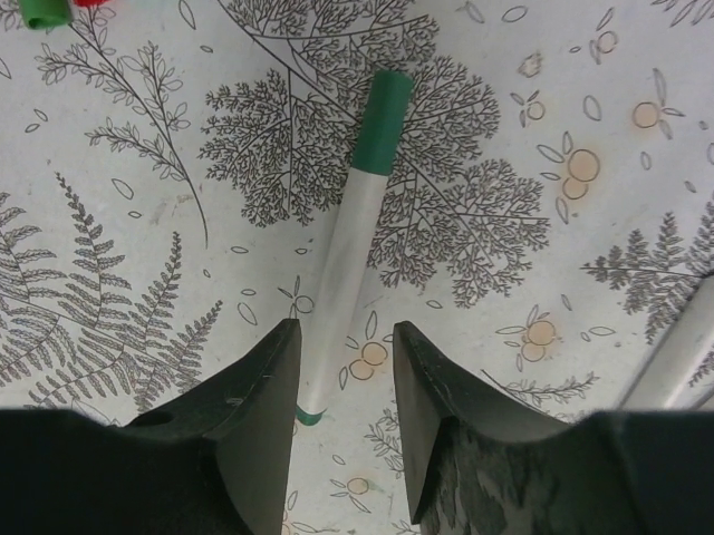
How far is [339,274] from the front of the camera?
167mm

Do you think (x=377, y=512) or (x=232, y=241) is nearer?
(x=232, y=241)

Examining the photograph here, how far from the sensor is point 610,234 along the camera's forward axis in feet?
0.543

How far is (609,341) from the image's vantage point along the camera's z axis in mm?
176

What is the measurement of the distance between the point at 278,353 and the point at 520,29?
12.1cm

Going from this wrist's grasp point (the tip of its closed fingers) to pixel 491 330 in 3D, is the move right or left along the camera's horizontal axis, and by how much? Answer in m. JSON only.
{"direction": "right", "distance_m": 0.052}

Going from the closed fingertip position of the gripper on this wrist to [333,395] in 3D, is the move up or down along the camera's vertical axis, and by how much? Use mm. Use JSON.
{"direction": "down", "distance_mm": 28}

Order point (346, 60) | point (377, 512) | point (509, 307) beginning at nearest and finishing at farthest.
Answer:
point (346, 60) → point (509, 307) → point (377, 512)

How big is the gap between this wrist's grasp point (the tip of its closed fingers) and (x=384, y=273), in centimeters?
2.9

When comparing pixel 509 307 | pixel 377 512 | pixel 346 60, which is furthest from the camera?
pixel 377 512

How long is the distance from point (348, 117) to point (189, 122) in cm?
5.2

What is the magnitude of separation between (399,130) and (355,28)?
0.111 ft

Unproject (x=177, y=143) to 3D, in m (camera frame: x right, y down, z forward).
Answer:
(-0.059, -0.041, 0.157)

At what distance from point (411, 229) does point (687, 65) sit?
100 mm

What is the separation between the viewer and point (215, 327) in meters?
0.174

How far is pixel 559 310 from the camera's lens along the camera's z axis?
17.2 centimetres

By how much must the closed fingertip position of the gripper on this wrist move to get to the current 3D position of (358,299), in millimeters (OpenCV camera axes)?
(4, -9, 22)

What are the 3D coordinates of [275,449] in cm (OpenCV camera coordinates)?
(-1.7, 3.8, 9.9)

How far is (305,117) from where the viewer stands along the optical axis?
6.09 inches

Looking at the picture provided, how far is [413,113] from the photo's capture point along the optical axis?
0.155 metres

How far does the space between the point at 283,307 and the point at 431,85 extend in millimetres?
89

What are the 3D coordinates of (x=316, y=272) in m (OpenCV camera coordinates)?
(-0.014, 0.002, 0.169)

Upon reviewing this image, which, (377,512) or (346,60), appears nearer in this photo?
(346,60)

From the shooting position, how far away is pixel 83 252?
0.166 m

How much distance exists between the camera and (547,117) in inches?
6.11

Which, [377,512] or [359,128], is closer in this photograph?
[359,128]

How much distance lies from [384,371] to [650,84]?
13.0 cm
